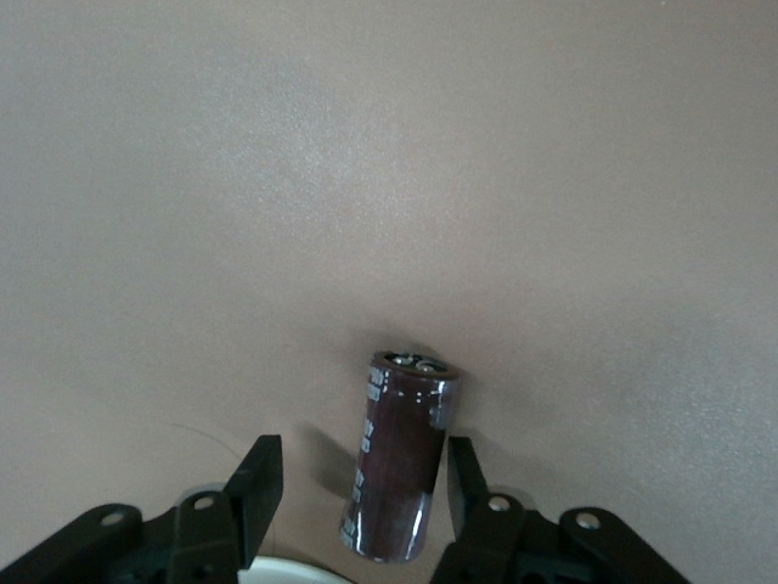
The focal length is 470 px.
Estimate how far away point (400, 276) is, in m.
0.165
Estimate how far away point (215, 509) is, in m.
0.111
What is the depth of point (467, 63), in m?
0.157
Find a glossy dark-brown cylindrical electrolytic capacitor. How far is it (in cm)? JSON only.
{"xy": [411, 386], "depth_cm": 13.9}
